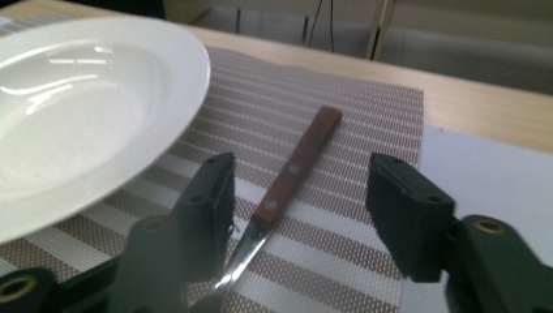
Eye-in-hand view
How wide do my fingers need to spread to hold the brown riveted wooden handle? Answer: Approx. 1.4 centimeters
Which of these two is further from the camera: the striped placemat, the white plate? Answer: The white plate
